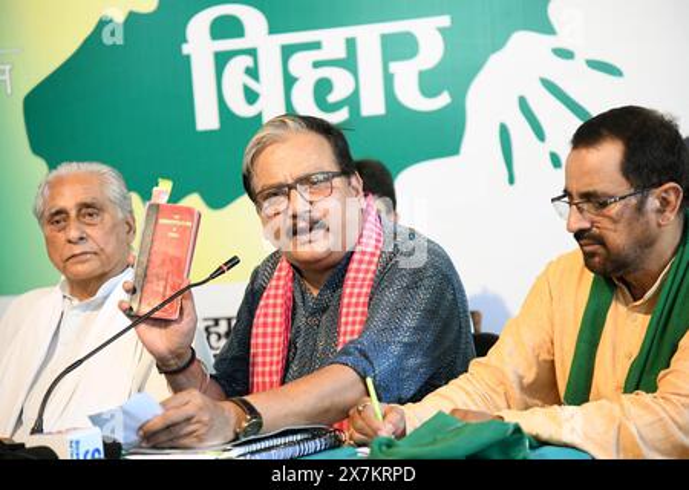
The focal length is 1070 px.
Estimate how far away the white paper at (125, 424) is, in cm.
220.5
